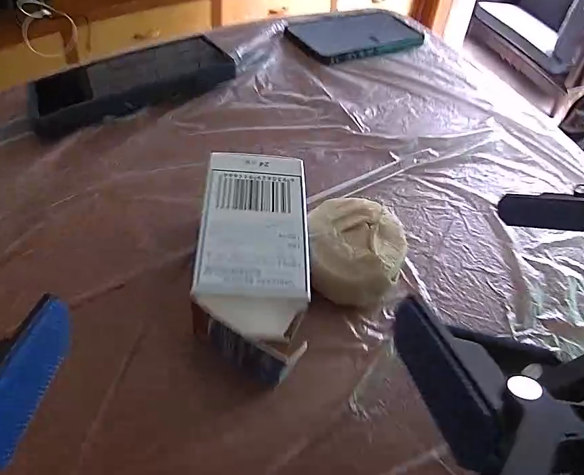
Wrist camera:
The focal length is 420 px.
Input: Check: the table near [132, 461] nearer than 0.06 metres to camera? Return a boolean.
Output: false
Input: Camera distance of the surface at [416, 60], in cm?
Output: 36.7
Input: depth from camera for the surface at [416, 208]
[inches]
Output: 9.8
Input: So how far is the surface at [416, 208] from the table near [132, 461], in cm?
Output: 20.6
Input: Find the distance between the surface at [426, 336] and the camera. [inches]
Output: 3.6
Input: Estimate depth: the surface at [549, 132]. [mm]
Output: 329
